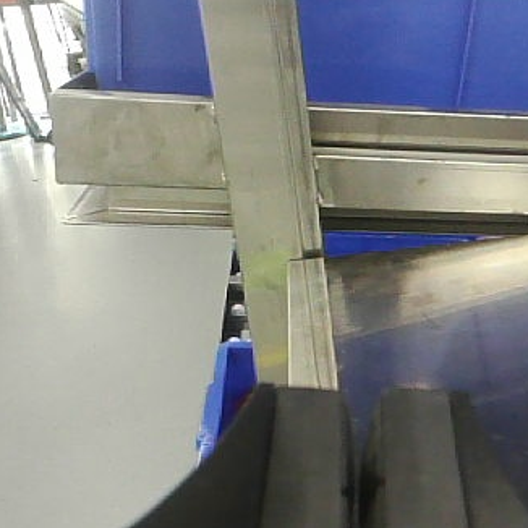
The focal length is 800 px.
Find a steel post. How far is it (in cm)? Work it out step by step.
Position in the image: (261, 141)
Edge pixels: (222, 156), (310, 144)
Span in the image = sqrt((310 - 222)^2 + (156 - 144)^2) = 89 px
Actual span: about 6.1 cm
Depth = focal length * actual span / span in the image = 800 * 6.1 / 89 = 54.8 cm
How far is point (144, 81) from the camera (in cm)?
64.4
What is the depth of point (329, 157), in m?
0.57
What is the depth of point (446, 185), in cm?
58.6
